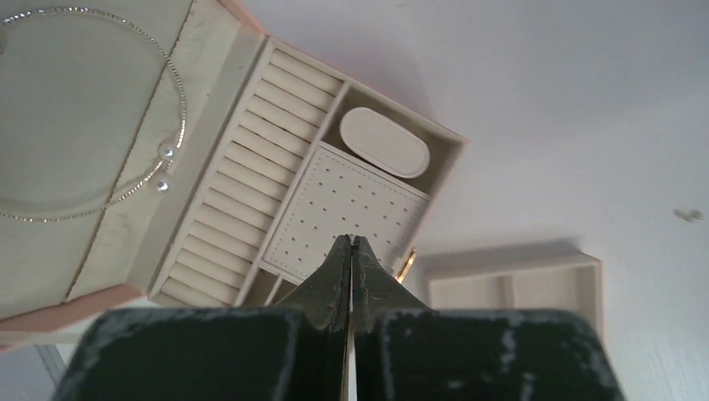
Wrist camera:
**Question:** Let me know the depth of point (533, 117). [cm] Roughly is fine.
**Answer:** Estimated at 35 cm.

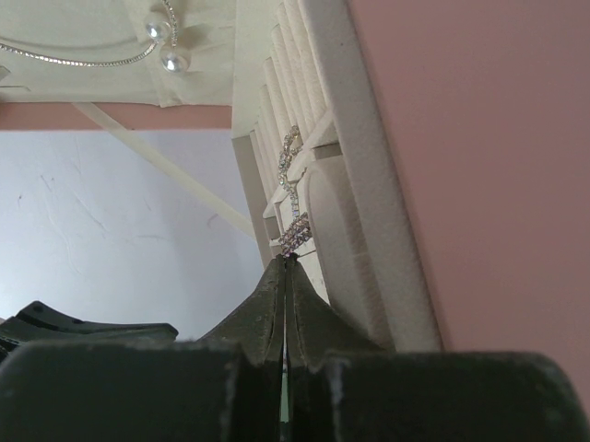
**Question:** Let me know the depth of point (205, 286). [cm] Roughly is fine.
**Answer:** Estimated at 69 cm.

